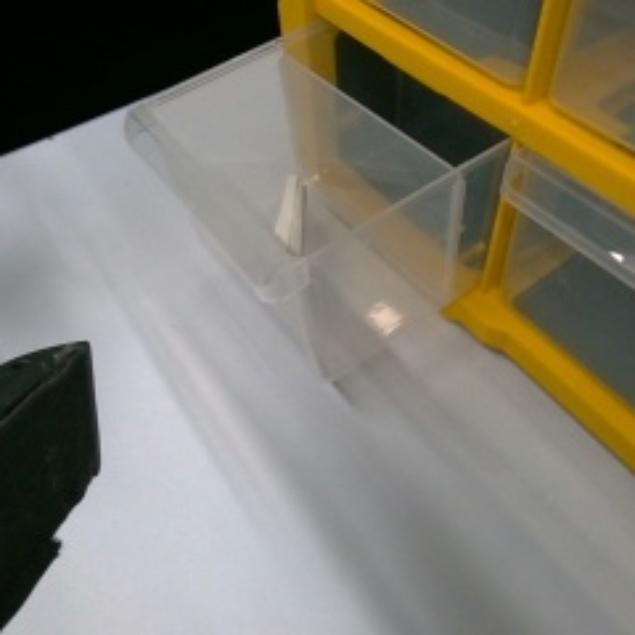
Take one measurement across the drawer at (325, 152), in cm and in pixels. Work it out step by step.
Actual size ≈ 13.7 cm
Endpoints: (249, 53), (443, 305)
Size in the image = √((443 - 249)² + (305 - 53)²) = 318 px
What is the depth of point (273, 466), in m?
0.241
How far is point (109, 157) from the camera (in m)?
0.380
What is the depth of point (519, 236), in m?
0.227
